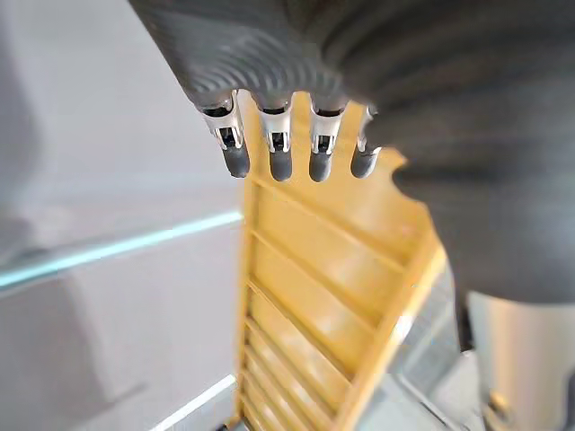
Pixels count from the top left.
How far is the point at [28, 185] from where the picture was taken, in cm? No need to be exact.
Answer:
Looks like 62 cm.
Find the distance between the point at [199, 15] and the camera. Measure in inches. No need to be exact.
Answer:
3 in from the camera.
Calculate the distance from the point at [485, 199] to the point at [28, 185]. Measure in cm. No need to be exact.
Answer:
My estimate is 87 cm.
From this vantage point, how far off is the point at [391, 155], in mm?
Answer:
That's 207 mm.
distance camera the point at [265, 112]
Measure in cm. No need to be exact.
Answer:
Roughly 13 cm from the viewpoint.
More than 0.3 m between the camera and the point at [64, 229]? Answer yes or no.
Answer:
Yes.
